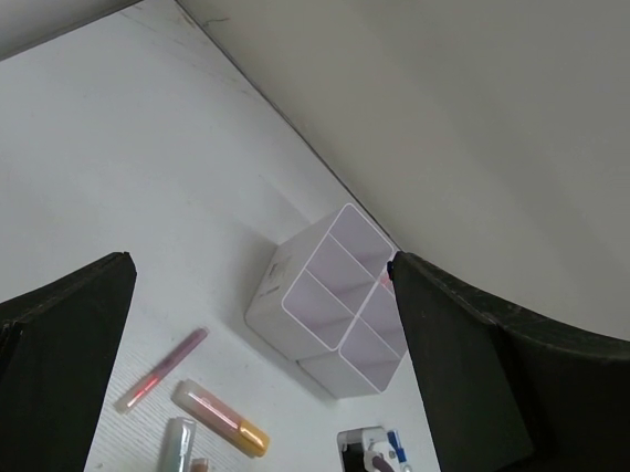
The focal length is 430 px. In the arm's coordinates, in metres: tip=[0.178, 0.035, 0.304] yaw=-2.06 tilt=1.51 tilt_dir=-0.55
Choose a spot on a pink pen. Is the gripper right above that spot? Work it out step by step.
Pink pen: pixel (139, 390)
Going straight down, the gripper lands at: (20, 398)
Offset right in the image ~ 0.097 m
Offset up in the image ~ 0.019 m
Image right, in the arm's axes = (cos(yaw), sin(yaw)) = (cos(-2.06), sin(-2.06)) = (-0.470, -0.883)
Image up, in the arm's axes = (-sin(yaw), cos(yaw)) = (0.883, -0.470)
Move = offset right * image right + offset up * image up = 0.097 * (-0.470, -0.883) + 0.019 * (0.883, -0.470) = (-0.029, -0.095) m
Target = tip + move = (0.178, 0.035) + (-0.029, -0.095) = (0.149, -0.060) m
Distance to move = sqrt((-0.029)**2 + (-0.095)**2) = 0.099 m
Lined up (within 0.02 m)? 0.099 >= 0.02, so no
